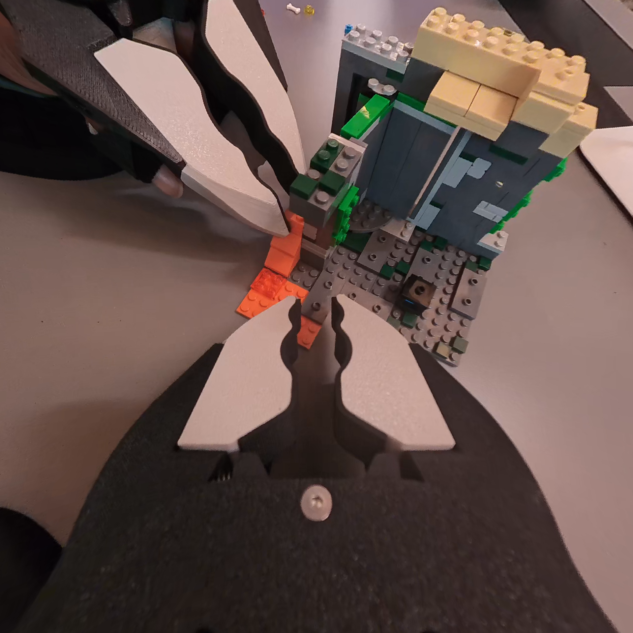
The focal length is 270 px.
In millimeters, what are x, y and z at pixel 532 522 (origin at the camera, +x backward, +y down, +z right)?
(-50, 39, 41)

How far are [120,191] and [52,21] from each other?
4.24 inches

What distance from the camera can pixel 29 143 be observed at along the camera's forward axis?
169 mm

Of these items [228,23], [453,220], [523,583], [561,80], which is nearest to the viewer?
[523,583]

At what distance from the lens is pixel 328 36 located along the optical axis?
0.899 ft

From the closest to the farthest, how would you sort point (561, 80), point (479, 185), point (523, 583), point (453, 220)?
1. point (523, 583)
2. point (561, 80)
3. point (479, 185)
4. point (453, 220)

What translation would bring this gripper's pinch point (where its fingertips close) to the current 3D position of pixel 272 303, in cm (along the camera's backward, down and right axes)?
(-1.6, 0.1, -2.7)

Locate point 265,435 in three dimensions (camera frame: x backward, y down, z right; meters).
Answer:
(-0.067, 0.030, -0.013)

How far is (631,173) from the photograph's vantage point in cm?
22.9

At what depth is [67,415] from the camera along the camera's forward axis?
13.0 cm

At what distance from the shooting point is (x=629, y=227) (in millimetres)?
211

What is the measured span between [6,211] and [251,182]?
0.560 ft

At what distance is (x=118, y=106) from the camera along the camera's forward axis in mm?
97

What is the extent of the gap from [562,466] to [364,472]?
10.8 centimetres

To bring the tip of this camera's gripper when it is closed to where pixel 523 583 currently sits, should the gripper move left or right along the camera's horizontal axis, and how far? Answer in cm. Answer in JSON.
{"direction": "right", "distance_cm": 3.1}

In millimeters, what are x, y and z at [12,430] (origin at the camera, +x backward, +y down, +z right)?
(-126, 54, -144)

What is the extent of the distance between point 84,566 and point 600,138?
0.41 m

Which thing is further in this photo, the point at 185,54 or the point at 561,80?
the point at 185,54

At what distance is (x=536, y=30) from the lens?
0.32m

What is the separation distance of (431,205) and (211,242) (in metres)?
0.14

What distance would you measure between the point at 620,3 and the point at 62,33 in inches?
26.21

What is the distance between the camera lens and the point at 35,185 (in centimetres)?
17.7

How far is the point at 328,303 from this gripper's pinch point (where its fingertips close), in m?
0.02

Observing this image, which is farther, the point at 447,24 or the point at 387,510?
the point at 447,24

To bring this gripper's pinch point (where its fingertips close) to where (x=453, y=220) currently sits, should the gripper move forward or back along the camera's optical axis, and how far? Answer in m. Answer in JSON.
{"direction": "forward", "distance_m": 0.022}

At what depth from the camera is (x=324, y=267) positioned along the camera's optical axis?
168 millimetres

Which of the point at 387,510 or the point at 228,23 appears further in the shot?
the point at 228,23
